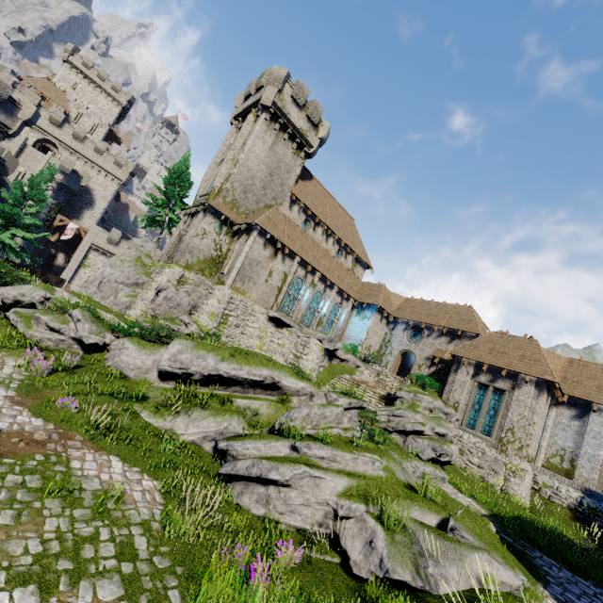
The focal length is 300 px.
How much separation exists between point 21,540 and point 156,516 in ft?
8.34

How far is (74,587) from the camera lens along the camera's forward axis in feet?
15.1

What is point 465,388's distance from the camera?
22.9 metres

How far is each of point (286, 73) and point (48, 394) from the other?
2956 centimetres

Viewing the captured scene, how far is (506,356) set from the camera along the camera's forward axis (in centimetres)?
2236

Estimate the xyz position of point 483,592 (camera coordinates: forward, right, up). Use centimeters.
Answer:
(613, 371, -591)

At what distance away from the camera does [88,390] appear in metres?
10.5

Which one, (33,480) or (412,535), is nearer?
(33,480)

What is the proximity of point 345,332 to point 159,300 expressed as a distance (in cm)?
1933

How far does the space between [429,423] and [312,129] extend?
2796 centimetres

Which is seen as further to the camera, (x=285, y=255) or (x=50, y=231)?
(x=50, y=231)

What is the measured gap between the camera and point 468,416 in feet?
73.2

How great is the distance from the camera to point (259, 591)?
5566 millimetres

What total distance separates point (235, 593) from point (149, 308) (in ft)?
64.3

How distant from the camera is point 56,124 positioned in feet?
146

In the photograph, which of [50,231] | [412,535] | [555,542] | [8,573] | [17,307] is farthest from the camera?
[50,231]

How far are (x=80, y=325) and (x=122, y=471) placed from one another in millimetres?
8398

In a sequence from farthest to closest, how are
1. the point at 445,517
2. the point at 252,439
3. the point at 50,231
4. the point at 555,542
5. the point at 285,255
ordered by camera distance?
the point at 50,231 → the point at 285,255 → the point at 555,542 → the point at 252,439 → the point at 445,517

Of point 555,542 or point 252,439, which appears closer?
point 252,439

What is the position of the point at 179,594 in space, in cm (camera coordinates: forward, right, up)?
(525, -212, -509)

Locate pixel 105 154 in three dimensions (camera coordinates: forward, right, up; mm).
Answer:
(48781, -31784, 23705)

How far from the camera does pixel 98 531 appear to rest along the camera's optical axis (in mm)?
5766

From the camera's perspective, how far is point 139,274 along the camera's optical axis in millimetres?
25547
